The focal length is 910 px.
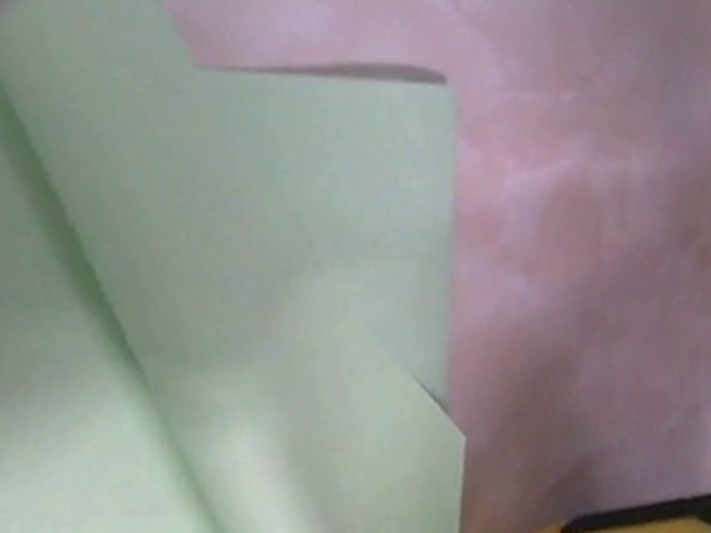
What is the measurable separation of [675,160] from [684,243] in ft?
0.064

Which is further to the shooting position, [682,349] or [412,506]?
[682,349]

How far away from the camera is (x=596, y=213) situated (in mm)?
182

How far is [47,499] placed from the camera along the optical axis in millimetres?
122

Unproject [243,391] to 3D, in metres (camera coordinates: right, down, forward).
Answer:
(-0.016, 0.018, 0.133)

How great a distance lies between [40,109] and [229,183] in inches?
1.04

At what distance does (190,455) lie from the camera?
133mm

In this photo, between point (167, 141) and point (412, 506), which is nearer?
point (167, 141)

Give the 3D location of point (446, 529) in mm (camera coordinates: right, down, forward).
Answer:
(17, 49, 165)

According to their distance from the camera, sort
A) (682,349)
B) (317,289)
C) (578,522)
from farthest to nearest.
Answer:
(682,349)
(578,522)
(317,289)

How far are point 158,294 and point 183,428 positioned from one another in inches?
0.78

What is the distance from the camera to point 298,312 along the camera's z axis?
14.0cm

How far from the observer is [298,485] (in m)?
0.140

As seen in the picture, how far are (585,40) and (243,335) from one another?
0.089 meters

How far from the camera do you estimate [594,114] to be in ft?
0.583

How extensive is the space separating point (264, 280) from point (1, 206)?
0.037 meters

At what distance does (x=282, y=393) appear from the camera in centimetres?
13.9

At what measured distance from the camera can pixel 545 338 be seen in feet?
0.582

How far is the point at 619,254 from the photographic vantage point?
0.188 m

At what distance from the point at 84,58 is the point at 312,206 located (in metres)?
0.039

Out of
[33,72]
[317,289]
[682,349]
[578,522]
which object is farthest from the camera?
[682,349]

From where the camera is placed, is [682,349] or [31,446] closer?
[31,446]

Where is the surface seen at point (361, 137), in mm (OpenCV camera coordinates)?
(1, -20, 145)
